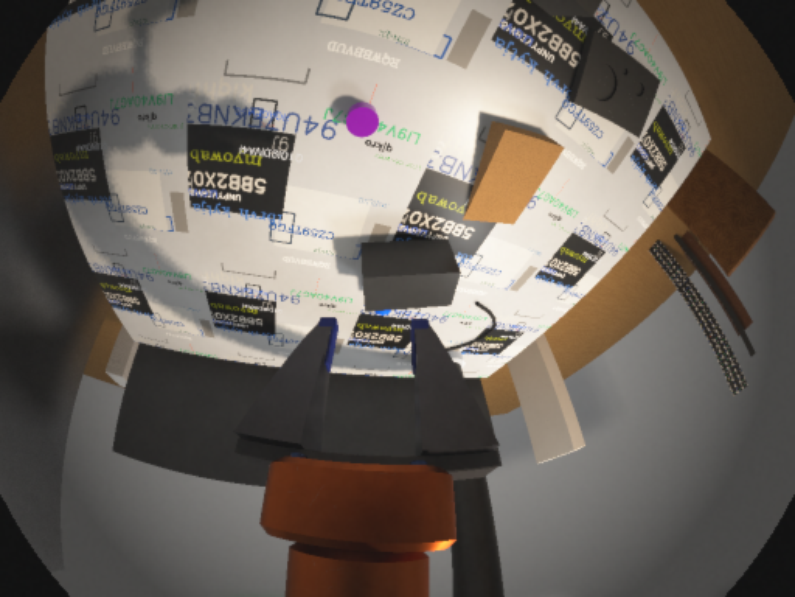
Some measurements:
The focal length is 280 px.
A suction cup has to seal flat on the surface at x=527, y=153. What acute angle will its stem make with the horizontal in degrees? 76°
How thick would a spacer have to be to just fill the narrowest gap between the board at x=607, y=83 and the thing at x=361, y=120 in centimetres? 18.5 cm
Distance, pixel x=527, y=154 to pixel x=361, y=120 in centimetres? 14.8 cm
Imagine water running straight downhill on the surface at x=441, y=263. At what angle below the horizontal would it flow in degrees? 90°
